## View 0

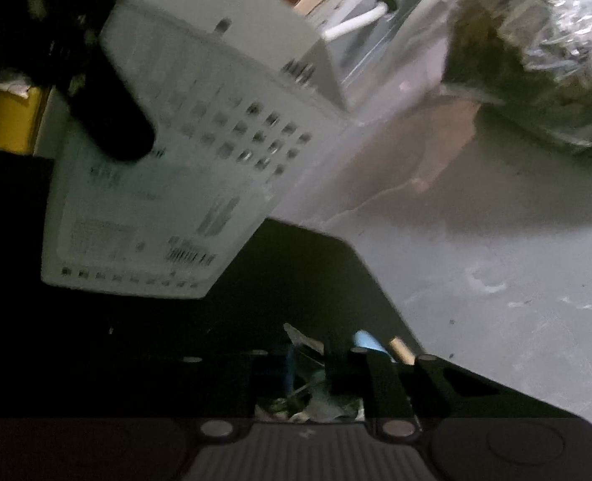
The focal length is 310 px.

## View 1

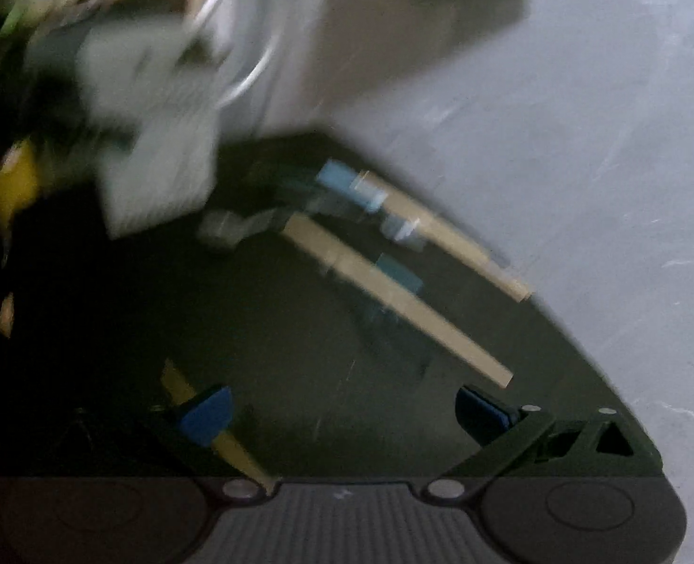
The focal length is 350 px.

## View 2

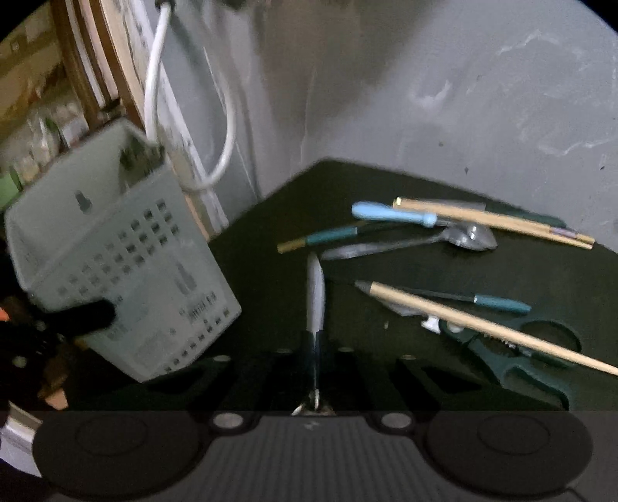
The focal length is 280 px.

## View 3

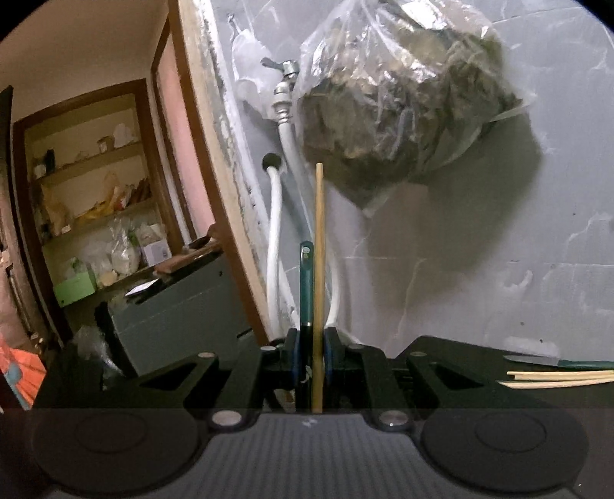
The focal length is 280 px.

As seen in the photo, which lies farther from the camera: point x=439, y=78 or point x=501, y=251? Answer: Point x=501, y=251
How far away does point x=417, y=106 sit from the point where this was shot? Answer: Approx. 20.4 cm
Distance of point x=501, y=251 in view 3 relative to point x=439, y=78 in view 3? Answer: Approx. 23.4 cm
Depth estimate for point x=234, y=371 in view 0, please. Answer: Approx. 8.0 cm
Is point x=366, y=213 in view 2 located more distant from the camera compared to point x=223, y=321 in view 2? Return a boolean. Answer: True
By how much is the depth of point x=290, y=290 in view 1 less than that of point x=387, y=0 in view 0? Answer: 12.2 cm
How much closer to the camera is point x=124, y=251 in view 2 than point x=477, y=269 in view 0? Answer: 18.0 cm
